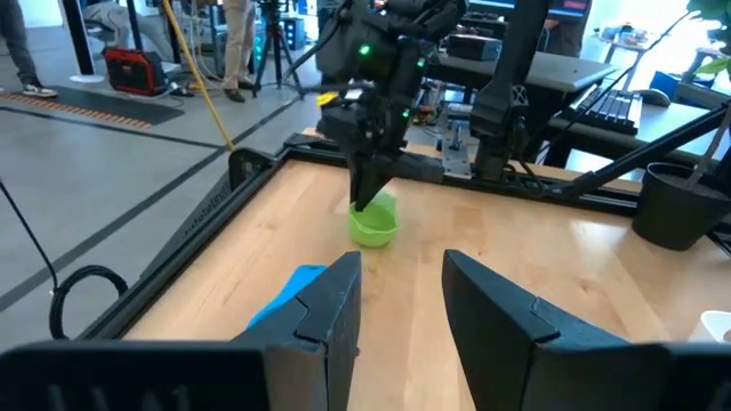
1. Determine if the end effector, advanced 200 millimeters along its pointing direction, would still be short of the cup at pixel (374, 223). True or false? (Use 'None' if it's out of view.)
True.
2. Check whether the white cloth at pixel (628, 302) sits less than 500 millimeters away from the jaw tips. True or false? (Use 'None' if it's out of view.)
None
